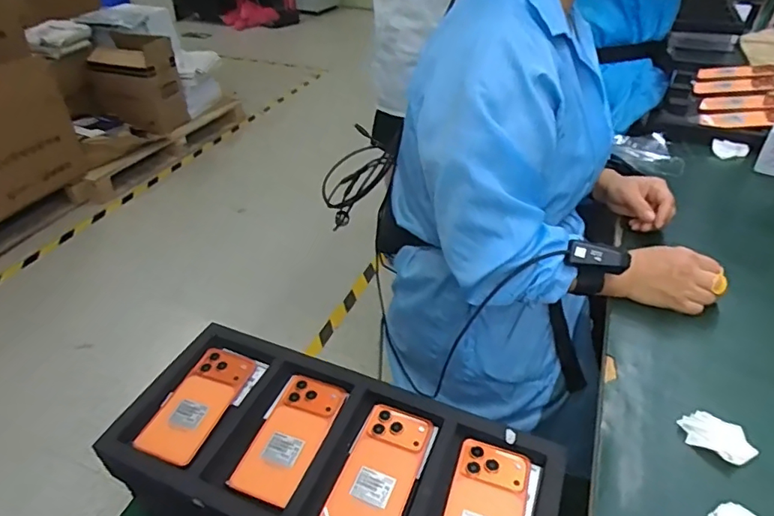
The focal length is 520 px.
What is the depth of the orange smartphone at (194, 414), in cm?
65.4
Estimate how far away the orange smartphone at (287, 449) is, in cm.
61.5
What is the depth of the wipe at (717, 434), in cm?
51.7
